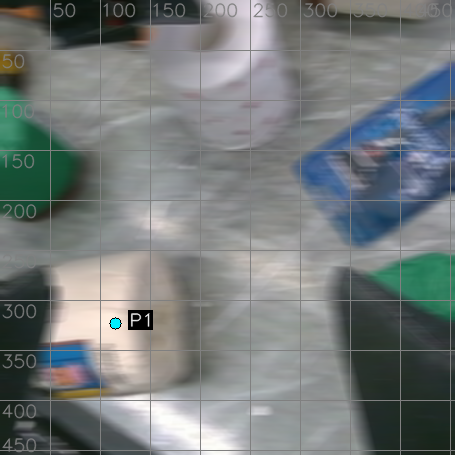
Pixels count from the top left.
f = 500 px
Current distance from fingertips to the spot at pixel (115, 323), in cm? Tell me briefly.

From the end effector fingertips to the spot at pixel (115, 323) it is 24 centimeters.

